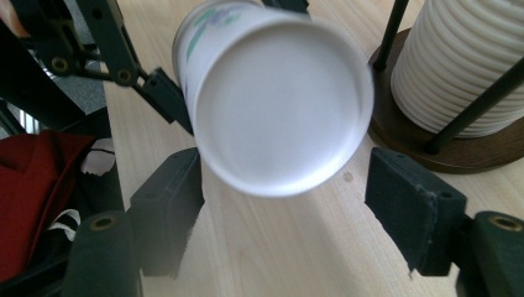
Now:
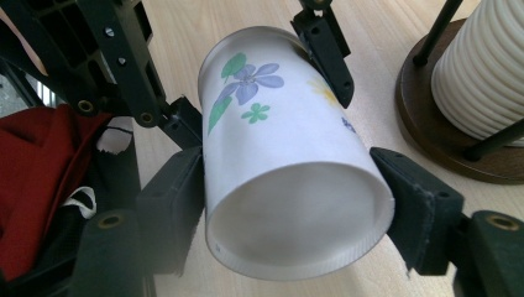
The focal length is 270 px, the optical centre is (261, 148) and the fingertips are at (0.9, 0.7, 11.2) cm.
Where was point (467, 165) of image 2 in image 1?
[428, 158]
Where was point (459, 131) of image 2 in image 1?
[418, 128]
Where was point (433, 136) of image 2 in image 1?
[396, 135]
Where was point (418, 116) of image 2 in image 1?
[381, 117]
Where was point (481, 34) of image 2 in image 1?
[428, 35]
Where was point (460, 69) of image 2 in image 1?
[414, 68]
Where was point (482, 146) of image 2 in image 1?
[438, 139]
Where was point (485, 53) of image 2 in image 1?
[434, 51]
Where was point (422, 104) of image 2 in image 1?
[384, 105]
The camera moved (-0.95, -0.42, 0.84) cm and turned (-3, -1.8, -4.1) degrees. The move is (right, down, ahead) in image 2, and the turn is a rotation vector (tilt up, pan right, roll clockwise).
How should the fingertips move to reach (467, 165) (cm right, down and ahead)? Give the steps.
In image 1: (428, 158)
Lens distortion: small
With the camera's turn undone = (428, 158) rotated by (3, 1.8, 4.1) degrees = (439, 156)
Parallax in x = 439 - 467 = -28 px
Pixels from centre = 439 - 261 = 178 px
Depth = (focal length · move right - pixels from centre · move ahead) / parallax = (270 · (-0.95) - 178 · 0.84) / (-28) = (-256.5 - 149.52) / (-28) = -406.02 / (-28) = 14.5 cm
Right of the camera = (x - centre x) · depth / focal length = (467 - 261) · 14.5 / 270 = 11.1 cm
Down from the camera = (y - centre y) · depth / focal length = (165 - 148) · 14.5 / 270 = 0.9 cm
From the fingertips = (right, down, depth) - fingertips = (11.1, 0.9, 14.5) - (0.9, 0.7, 11.2) = (10.2, 0.2, 3.3) cm
Between the fingers? no
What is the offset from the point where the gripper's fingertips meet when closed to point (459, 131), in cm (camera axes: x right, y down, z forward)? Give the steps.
In image 1: (418, 128)
Lens distortion: small
With the camera's turn undone = (418, 128) rotated by (3, 1.8, 4.1) degrees = (432, 125)
Parallax in x = 432 - 459 = -27 px
Pixels from centre = 432 - 261 = 171 px
Depth = (focal length · move right - pixels from centre · move ahead) / parallax = (270 · (-0.95) - 171 · 0.84) / (-27) = (-256.5 - 143.64) / (-27) = -400.14 / (-27) = 14.8 cm
Right of the camera ≈ 11.0 cm
Down from the camera ≈ -0.9 cm
From the fingertips = (right, down, depth) - fingertips = (11.0, -0.9, 14.8) - (0.9, 0.7, 11.2) = (10.1, -1.6, 3.6) cm
Between the fingers? no
